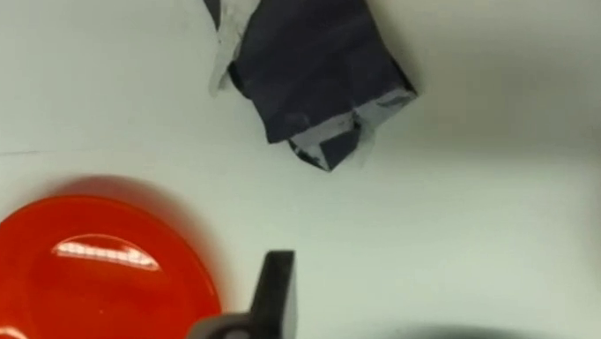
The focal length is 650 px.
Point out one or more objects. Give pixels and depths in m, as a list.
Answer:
- red saucer (92, 294): 0.252 m

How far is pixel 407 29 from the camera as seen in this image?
0.700 feet

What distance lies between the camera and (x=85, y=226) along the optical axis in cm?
24.2

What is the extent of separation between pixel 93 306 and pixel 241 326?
6.02 inches

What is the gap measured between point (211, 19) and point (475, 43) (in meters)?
0.089

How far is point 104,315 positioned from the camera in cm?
25.4

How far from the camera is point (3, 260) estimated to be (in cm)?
24.8

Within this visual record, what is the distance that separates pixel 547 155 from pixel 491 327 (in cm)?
6.8

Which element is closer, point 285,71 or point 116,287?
point 285,71

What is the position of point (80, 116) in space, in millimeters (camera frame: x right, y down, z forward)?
(-79, -19, 240)

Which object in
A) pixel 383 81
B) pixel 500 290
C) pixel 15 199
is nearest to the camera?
pixel 383 81

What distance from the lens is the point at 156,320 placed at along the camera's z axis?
0.823 ft

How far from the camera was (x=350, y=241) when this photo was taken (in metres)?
0.236

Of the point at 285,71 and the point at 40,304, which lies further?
the point at 40,304

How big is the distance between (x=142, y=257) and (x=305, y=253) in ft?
0.200

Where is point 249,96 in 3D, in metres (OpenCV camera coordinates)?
(-0.017, -0.025, 0.224)

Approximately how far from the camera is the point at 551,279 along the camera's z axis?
0.745ft

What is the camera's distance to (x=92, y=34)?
0.231 m
